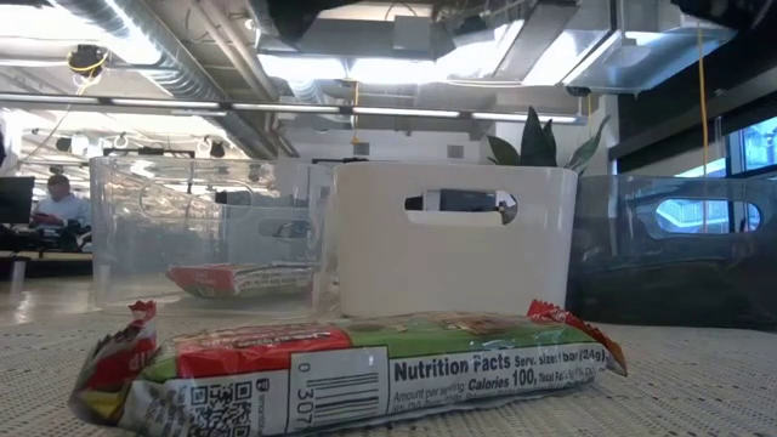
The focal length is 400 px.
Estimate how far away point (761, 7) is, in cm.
29.2
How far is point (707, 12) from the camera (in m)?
0.323
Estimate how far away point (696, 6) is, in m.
0.330
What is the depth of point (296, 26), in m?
0.369
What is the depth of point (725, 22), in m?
0.318
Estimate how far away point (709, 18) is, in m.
0.325
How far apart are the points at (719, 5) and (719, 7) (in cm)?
0.2
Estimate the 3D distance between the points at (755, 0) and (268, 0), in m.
0.389
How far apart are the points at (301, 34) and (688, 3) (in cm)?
33.6
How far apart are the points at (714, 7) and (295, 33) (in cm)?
35.2
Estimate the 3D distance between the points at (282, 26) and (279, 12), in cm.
1.6
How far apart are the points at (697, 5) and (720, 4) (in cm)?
1.7
